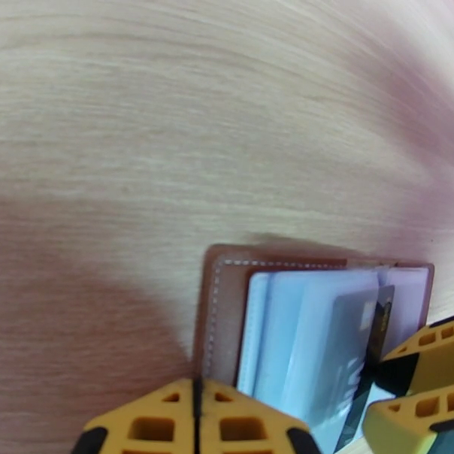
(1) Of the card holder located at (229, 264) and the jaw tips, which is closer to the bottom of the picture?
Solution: The jaw tips
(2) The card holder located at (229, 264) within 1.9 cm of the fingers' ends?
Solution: No
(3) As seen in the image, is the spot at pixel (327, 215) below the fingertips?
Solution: No
